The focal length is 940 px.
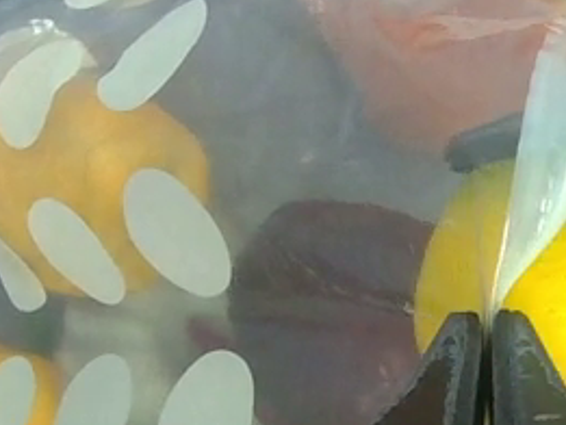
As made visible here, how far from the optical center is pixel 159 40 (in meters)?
0.22

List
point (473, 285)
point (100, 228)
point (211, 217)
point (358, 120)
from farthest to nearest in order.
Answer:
point (100, 228) > point (211, 217) > point (358, 120) > point (473, 285)

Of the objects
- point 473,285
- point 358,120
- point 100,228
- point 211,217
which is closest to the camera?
point 473,285

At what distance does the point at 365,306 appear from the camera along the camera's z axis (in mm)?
167

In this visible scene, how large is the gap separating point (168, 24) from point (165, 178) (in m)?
0.04

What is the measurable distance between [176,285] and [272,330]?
0.03m

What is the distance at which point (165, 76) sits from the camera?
0.22 m

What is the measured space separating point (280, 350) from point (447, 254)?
5.0cm

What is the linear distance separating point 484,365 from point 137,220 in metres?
0.12

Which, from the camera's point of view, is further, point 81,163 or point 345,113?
point 81,163

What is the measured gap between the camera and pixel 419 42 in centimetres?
16.5

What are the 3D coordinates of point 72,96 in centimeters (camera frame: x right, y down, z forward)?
(-4.7, -2.7, 23.5)

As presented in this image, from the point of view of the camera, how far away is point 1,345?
0.883 ft

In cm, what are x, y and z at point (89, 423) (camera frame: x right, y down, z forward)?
(-4.3, 4.9, 23.1)

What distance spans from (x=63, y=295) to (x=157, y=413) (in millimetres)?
47

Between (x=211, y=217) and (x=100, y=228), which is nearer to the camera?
(x=211, y=217)

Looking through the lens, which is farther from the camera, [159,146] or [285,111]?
[159,146]

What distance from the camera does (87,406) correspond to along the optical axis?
9.16 inches

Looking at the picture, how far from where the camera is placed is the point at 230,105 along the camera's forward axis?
0.20 meters

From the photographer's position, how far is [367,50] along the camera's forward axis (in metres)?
0.17

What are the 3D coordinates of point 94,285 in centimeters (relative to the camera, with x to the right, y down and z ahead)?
(-4.2, 1.7, 23.5)

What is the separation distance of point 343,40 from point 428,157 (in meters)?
0.04

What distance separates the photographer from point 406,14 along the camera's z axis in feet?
0.56
